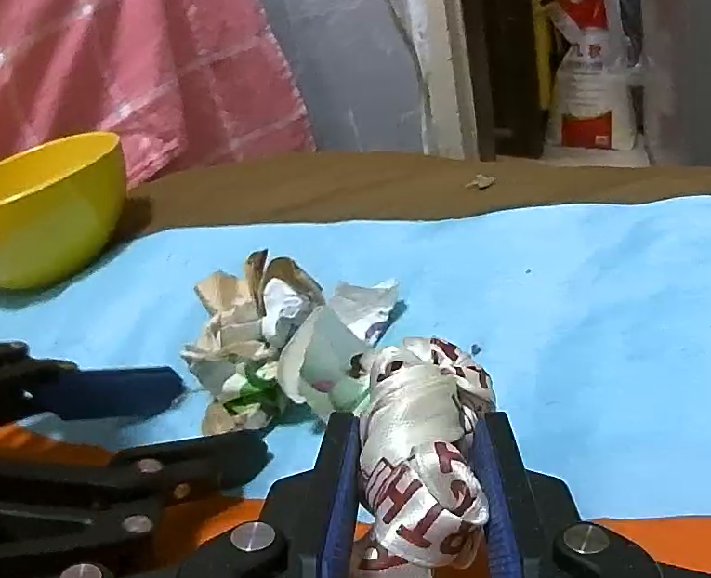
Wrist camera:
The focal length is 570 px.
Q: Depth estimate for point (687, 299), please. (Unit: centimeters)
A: 16.5 cm
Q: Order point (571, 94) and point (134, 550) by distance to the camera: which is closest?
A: Point (134, 550)
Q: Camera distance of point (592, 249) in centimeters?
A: 21.2 cm
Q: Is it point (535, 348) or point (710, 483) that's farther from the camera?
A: Point (535, 348)
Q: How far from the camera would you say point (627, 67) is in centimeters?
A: 135.2 cm
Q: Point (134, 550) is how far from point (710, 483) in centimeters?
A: 13.7 cm
